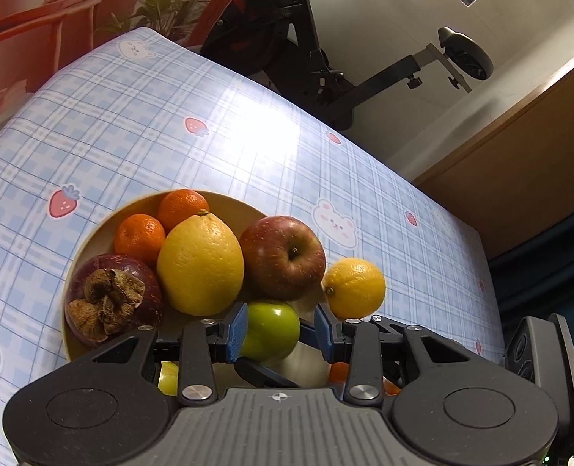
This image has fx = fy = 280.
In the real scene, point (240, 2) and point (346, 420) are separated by 117.6cm, point to point.
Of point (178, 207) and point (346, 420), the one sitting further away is point (178, 207).
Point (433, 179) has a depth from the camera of 64.6cm.
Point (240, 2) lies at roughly 78.7cm from the camera.
